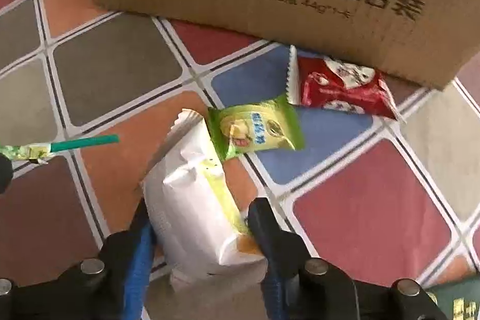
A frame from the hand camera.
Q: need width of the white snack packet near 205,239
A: ~28 mm
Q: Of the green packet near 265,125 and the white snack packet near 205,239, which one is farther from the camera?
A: the green packet
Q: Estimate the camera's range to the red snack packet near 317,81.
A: ~141 mm
